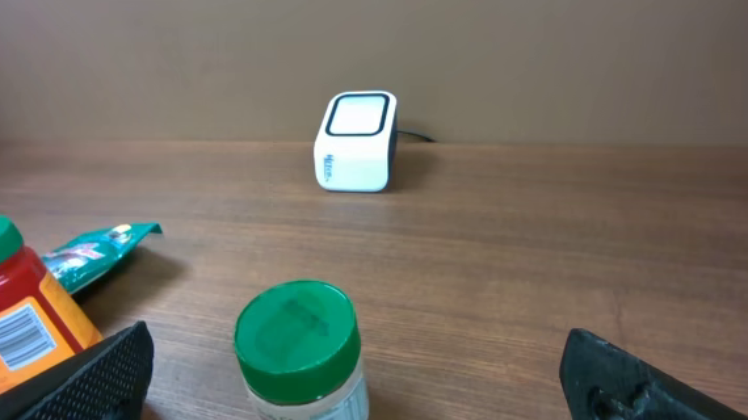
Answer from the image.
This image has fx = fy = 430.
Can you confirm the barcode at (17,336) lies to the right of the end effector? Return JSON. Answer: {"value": false}
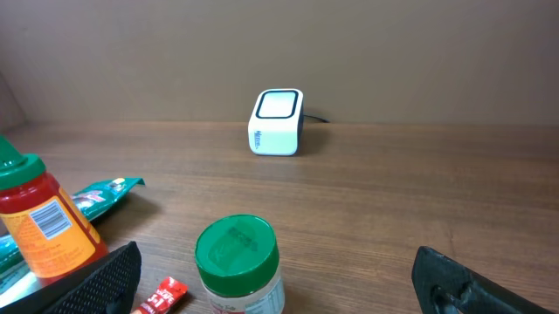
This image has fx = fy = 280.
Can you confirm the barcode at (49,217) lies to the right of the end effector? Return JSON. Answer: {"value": false}
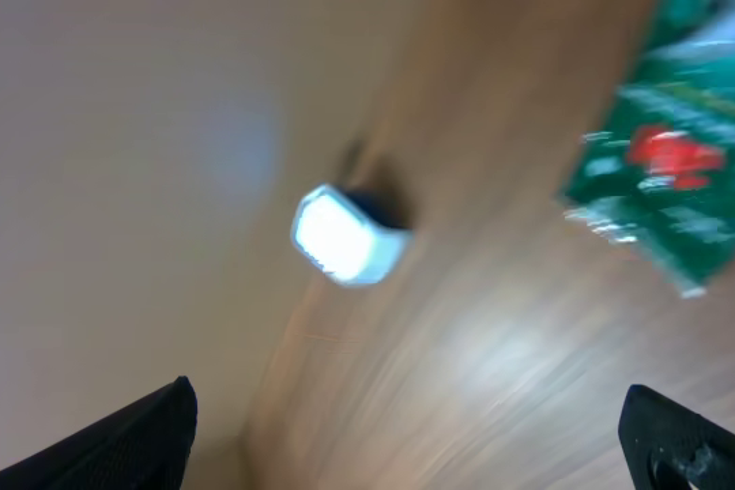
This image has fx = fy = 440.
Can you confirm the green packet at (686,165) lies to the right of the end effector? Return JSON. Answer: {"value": true}
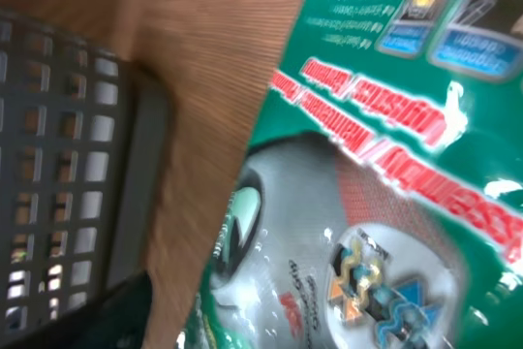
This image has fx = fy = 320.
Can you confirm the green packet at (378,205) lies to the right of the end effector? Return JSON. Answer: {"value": true}
